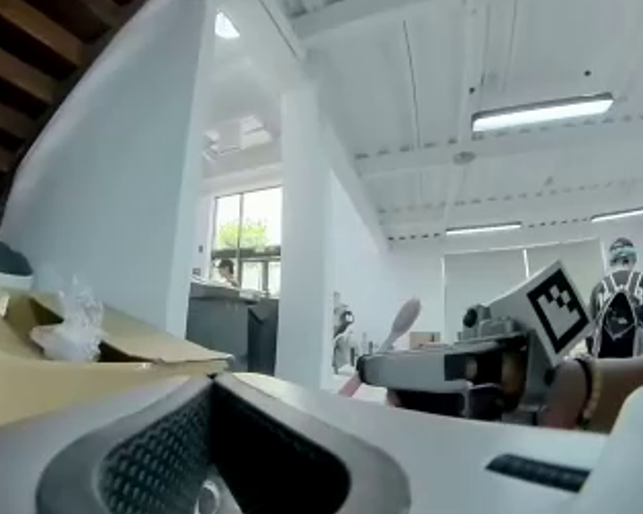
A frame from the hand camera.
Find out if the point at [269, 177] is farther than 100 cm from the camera Yes.
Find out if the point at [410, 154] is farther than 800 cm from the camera No.
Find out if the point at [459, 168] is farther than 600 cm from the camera No.
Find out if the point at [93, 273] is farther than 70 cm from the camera Yes.
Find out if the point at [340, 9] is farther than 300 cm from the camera No.
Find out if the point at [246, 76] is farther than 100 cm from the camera Yes.
